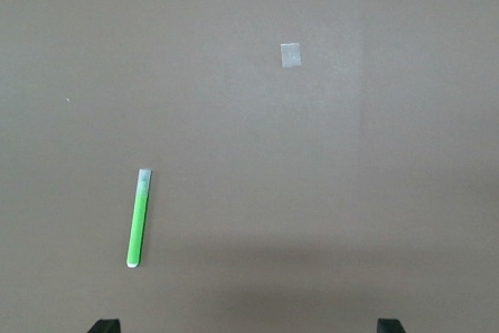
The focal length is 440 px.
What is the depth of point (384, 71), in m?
0.55
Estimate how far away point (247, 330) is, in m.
0.58
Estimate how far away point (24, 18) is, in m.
0.58
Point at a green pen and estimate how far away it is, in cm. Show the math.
Position in the image: (143, 178)
Endpoints: (132, 267), (144, 169)
Size in pixels = √((144 − 132)² + (267 − 169)²) = 99 px
Actual size ≈ 13.3 cm
Distance = focal length × actual size ÷ size in pixels = 440 × 13.3 ÷ 99 = 59.1 cm
